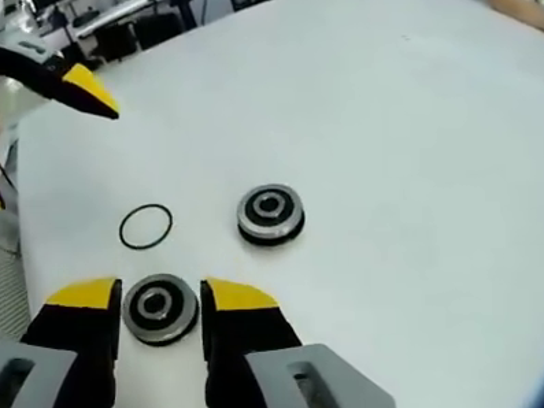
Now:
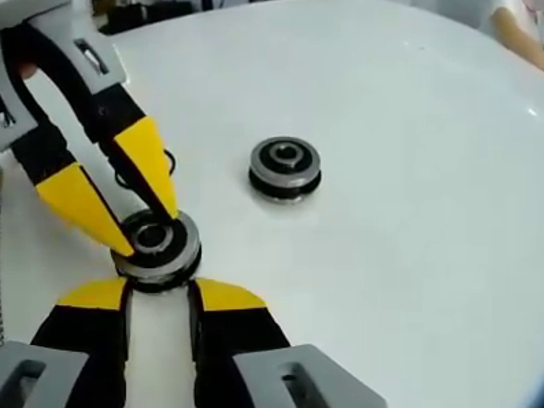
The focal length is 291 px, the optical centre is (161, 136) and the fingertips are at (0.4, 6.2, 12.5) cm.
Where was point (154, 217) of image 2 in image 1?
[156, 283]
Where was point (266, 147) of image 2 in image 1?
[250, 199]
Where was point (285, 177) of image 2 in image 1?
[270, 229]
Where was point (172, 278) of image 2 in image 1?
[175, 337]
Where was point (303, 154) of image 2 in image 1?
[285, 202]
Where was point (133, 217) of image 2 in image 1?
[139, 284]
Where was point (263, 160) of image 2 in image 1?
[248, 215]
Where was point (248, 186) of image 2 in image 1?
[239, 235]
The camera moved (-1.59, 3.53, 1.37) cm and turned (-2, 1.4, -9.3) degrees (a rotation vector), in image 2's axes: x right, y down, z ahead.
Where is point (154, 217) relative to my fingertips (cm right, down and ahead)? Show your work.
Match in image 1: (156, 283)
Lens distortion: too large to triangulate
Depth ≈ 13.4 cm
Right of the camera = (x - centre x) * depth / focal length = (154 - 161) * 13.4 / 291 = -0.3 cm
Down from the camera = (y - centre y) * depth / focal length = (217 - 136) * 13.4 / 291 = 3.7 cm
From the fingertips = (right, down, depth) - fingertips = (-0.3, 3.7, 13.4) - (0.4, 6.2, 12.5) = (-0.7, -2.5, 0.9) cm
Is that point where the fingertips would close? no
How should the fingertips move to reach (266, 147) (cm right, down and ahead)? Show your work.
Match in image 1: (250, 199)
Lens distortion: small
With the camera's turn undone = (250, 199) rotated by (2, -1.4, 9.3) degrees = (231, 201)
Parallax in y = 201 - 147 = 54 px
Pixels from centre = 201 - 136 = 65 px
Depth = (focal length * move down - pixels from centre * move ahead) / parallax = (291 * 3.53 - 65 * 1.37) / 54 = (1027.23 - 89.05) / 54 = 938.18 / 54 = 17.4 cm
Right of the camera ≈ 6.6 cm
Down from the camera ≈ 0.7 cm
From the fingertips = (right, down, depth) - fingertips = (6.6, 0.7, 17.4) - (0.4, 6.2, 12.5) = (6.2, -5.5, 4.9) cm
Is that point where the fingertips would close? no
